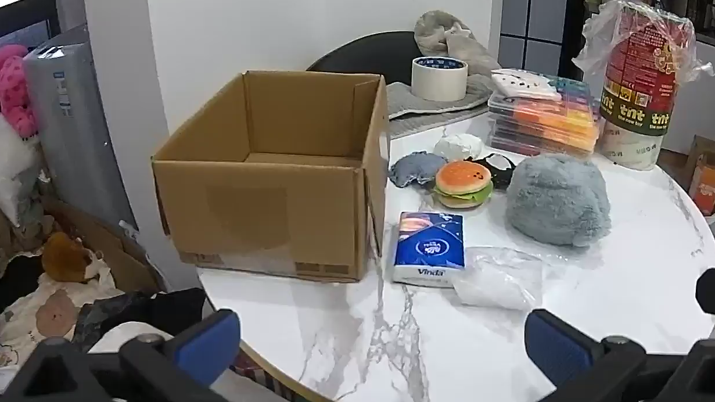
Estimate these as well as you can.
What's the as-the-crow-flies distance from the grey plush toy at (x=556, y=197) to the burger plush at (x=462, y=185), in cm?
Close to 9.1 centimeters.

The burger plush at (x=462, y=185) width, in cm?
5.4 centimeters, roughly.

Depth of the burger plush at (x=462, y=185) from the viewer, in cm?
38.4 centimeters from the camera.

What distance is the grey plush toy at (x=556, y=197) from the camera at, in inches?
About 12.7 inches from the camera.

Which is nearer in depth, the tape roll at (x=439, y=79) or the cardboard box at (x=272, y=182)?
The cardboard box is nearer.

